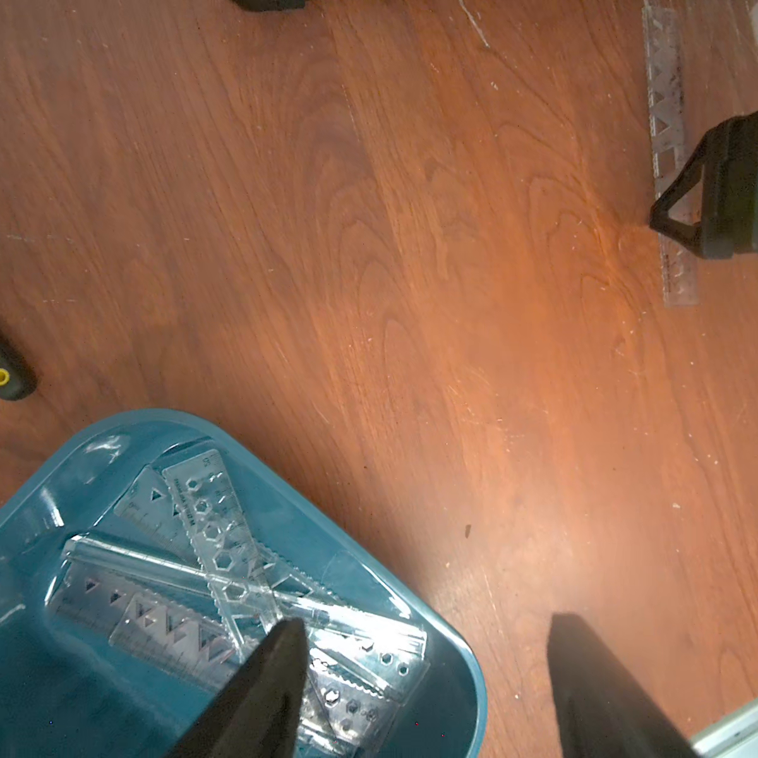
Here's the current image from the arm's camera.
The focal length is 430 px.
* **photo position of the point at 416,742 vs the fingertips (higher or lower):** lower
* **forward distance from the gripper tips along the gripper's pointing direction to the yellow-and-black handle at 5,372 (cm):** 14.1
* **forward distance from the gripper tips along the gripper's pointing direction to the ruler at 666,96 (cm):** 31.8
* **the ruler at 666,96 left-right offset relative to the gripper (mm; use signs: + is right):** 178
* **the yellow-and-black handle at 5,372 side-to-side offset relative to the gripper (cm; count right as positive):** -22.5
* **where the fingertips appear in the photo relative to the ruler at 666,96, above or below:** below
